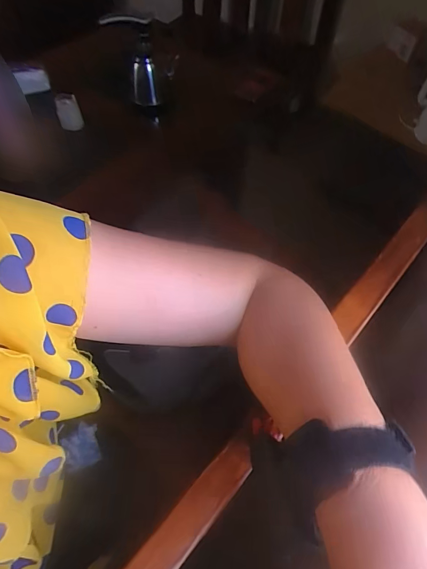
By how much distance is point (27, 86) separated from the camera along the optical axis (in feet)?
4.076

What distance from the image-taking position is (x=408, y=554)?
0.157 metres

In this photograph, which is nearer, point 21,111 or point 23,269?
point 23,269

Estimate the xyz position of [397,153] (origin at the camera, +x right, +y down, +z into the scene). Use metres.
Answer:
(0.806, -0.572, 1.612)

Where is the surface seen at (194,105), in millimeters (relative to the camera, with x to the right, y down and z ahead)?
(-66, -607, 1250)

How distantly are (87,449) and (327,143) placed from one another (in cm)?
175.3

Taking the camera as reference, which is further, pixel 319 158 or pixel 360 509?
pixel 319 158

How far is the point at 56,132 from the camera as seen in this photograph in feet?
3.845

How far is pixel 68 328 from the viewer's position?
0.228 metres

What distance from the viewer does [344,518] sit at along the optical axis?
17.6cm

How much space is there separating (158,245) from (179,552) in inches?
8.86

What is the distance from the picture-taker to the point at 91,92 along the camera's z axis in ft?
3.991

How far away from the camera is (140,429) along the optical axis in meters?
0.946

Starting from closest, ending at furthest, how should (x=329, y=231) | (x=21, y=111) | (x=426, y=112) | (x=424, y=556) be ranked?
(x=424, y=556) < (x=21, y=111) < (x=426, y=112) < (x=329, y=231)

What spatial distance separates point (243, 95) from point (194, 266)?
3.580 feet

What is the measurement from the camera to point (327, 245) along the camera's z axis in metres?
2.183

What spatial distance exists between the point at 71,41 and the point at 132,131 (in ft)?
1.075

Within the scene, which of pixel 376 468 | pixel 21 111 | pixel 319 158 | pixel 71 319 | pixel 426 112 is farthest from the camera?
pixel 319 158

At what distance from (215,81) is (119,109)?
323mm

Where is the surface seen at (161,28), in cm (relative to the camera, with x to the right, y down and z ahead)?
(-18.2, -90.4, 129.6)

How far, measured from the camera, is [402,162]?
1.625m

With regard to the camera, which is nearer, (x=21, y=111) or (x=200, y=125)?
(x=21, y=111)

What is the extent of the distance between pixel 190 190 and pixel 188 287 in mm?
1245
